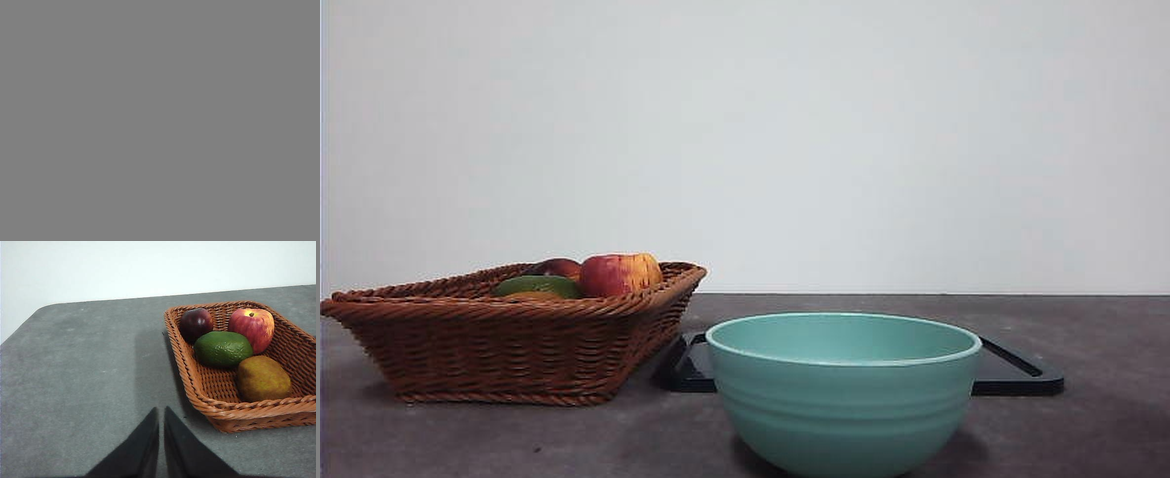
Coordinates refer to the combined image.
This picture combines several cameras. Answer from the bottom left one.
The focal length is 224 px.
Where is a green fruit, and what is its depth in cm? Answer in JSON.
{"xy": [223, 348], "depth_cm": 31.6}
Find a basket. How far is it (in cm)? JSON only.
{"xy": [197, 389], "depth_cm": 22.3}
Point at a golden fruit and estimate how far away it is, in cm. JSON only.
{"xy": [263, 378], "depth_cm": 25.5}
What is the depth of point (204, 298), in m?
0.679
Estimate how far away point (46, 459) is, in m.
0.237
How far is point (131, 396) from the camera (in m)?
0.315
